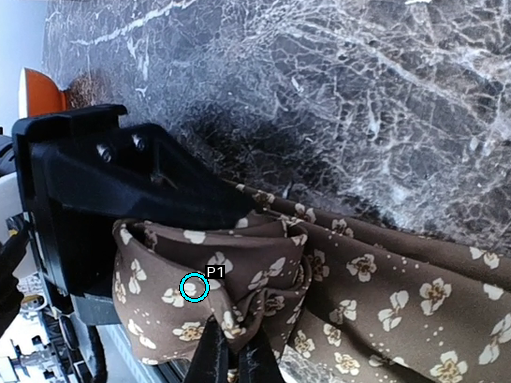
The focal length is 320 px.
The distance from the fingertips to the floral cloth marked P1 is 1 in.
